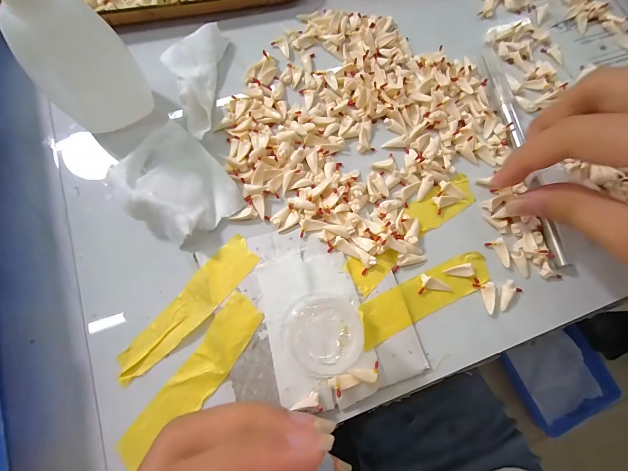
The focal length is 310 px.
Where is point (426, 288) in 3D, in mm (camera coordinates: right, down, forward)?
(59, 27, 162)

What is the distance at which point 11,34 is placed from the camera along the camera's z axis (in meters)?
0.127

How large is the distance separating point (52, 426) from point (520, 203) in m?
0.238

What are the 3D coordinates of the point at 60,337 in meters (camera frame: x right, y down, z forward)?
(-0.120, 0.048, 0.146)

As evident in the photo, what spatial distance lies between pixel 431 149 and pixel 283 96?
0.096m

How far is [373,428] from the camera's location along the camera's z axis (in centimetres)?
30.9

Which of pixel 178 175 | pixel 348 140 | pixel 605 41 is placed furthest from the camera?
pixel 605 41

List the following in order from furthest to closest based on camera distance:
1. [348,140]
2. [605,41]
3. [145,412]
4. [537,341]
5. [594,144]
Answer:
[537,341], [605,41], [348,140], [145,412], [594,144]

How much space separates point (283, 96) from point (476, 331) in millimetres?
174

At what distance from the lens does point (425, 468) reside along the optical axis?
0.863 feet

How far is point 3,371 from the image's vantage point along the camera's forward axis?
12.3cm

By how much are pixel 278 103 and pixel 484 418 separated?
1.147ft

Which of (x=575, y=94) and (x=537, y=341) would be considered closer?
(x=575, y=94)

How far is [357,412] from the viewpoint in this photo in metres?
0.146

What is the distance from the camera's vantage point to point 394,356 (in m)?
0.151

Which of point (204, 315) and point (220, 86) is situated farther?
point (220, 86)

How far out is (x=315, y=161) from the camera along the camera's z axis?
17.7 cm

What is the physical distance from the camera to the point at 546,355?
85.8 centimetres

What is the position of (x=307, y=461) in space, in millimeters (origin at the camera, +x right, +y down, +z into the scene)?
(-2, 64, 88)

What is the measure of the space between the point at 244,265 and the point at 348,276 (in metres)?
0.054

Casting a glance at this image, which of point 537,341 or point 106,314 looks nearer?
point 106,314

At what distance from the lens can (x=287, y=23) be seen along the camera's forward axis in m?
0.212

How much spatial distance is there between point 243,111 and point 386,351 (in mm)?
157
